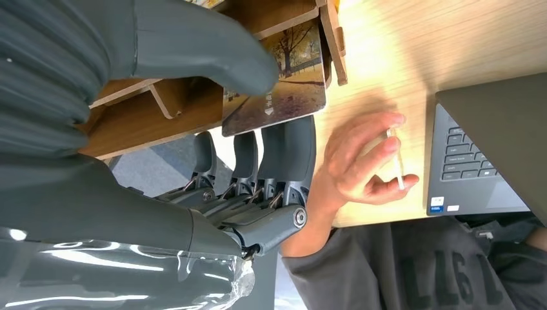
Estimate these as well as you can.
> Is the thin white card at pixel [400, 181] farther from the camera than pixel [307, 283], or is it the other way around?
pixel [307, 283]
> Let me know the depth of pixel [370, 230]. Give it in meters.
Approximately 0.599 m.
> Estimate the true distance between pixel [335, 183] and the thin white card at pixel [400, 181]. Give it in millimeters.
Somewhere around 69 mm.
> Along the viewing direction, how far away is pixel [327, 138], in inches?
About 15.3 in from the camera.
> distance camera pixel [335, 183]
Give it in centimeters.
Roughly 32.7 cm.
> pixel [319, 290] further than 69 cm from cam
no
